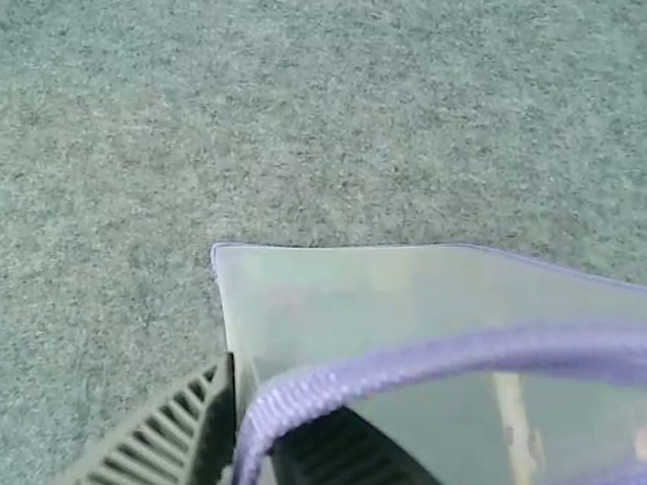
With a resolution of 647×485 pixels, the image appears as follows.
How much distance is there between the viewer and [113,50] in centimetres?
35.6

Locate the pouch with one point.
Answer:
(423, 342)

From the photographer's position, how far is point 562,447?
0.816 feet

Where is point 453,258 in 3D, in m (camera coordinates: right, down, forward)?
(0.063, 0.008, 0.301)

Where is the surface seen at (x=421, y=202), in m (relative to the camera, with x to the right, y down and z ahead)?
(0.051, -0.021, 0.326)

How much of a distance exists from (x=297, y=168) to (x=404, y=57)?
0.101m

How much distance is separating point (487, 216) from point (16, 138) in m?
0.253

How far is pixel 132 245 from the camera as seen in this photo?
30.1 centimetres

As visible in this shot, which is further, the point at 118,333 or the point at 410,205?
the point at 410,205

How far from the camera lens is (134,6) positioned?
1.223 feet

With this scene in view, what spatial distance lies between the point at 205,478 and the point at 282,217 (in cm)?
22.4

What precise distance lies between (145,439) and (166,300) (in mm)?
194

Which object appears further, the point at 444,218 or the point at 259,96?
the point at 259,96

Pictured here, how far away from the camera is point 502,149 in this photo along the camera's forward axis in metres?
0.345

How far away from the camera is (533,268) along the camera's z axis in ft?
1.012

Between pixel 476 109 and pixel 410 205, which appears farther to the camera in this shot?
pixel 476 109

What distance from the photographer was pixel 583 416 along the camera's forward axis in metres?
0.257

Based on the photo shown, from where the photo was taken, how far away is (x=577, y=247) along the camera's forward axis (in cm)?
32.0
